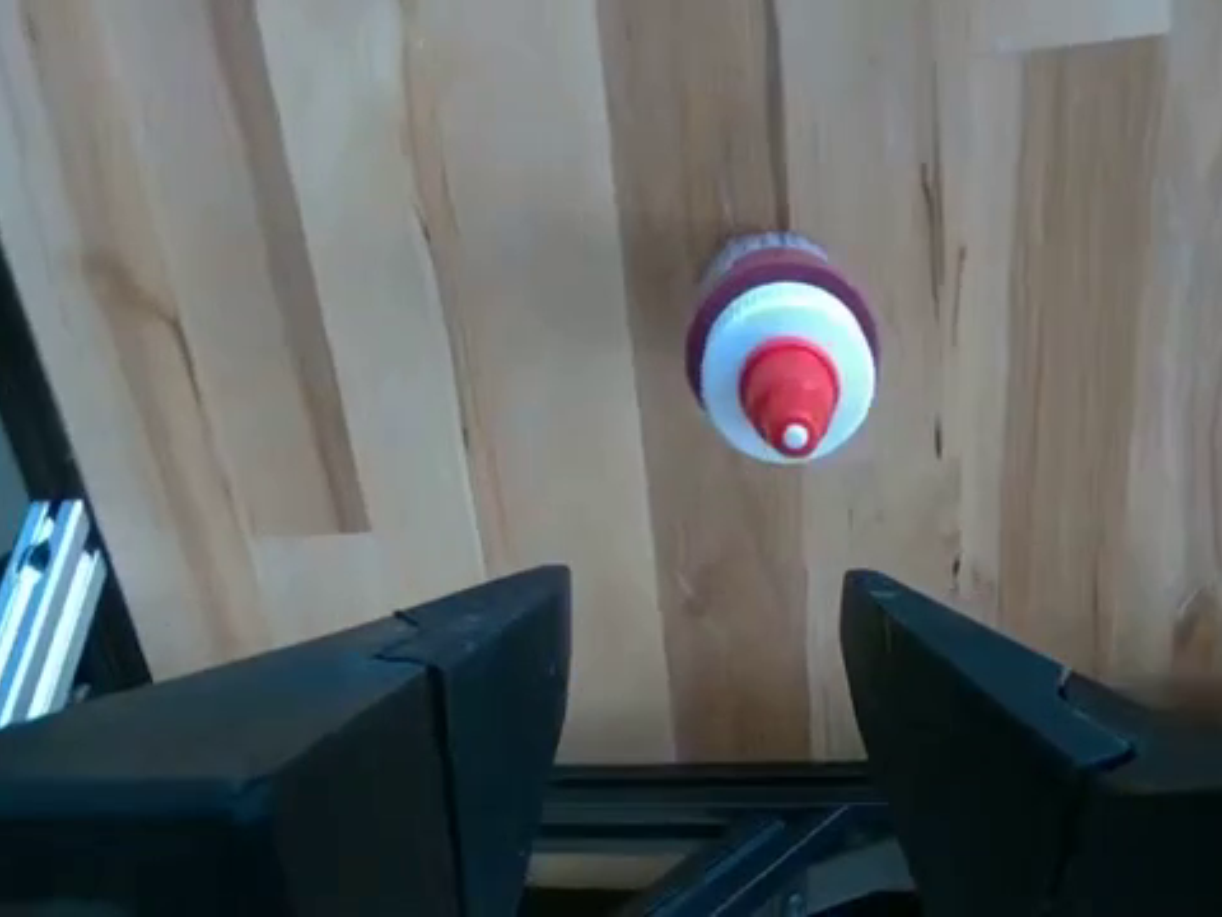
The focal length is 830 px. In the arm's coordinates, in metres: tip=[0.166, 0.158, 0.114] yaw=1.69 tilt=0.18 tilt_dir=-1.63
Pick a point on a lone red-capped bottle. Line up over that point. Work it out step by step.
Lone red-capped bottle: pixel (780, 370)
Spot straight below the gripper: (756, 383)
Offset right in the image: about 0.006 m
Offset up in the image: about 0.025 m
Image right, in the arm's axes = (cos(yaw), sin(yaw)) = (cos(1.69), sin(1.69)) = (-0.119, 0.993)
Image up, in the arm's axes = (-sin(yaw), cos(yaw)) = (-0.993, -0.119)
Move = offset right * image right + offset up * image up = 0.006 * (-0.119, 0.993) + 0.025 * (-0.993, -0.119) = (-0.026, 0.003) m
Goal = tip + move = (0.166, 0.158) + (-0.026, 0.003) = (0.140, 0.161) m
Length of the move = sqrt((-0.026)^2 + 0.003^2) = 0.026 m
Lined up to begin with (within 0.02 m)? 0.026 >= 0.02, so no
